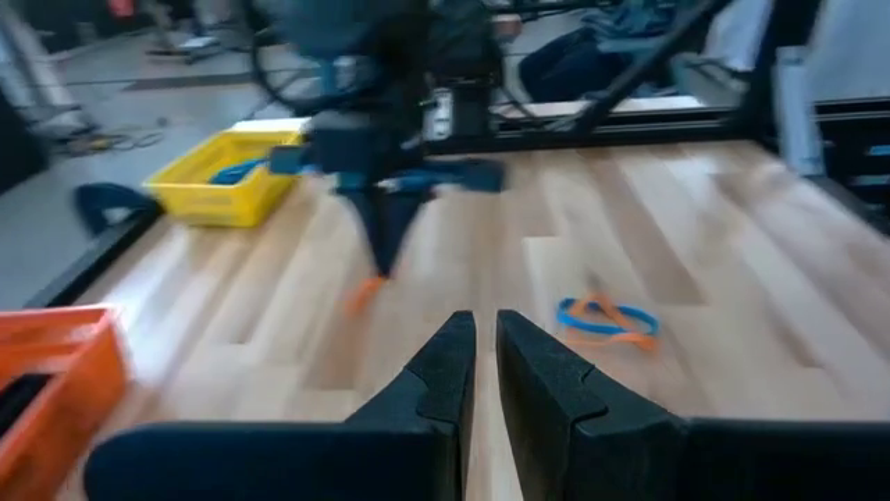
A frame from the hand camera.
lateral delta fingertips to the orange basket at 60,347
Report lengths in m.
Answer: From here, 0.283m to the left.
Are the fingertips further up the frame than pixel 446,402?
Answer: Yes.
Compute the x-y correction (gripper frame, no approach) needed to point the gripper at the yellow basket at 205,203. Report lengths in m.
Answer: Shift 0.264m to the left and 0.054m down.
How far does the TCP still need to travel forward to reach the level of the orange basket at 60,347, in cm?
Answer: The orange basket at 60,347 is 17.4cm ahead.
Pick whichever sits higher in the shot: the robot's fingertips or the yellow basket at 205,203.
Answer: In the shot, the yellow basket at 205,203 appears higher than the robot's fingertips.
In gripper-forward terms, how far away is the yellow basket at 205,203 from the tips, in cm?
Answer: Estimated 35.9cm.
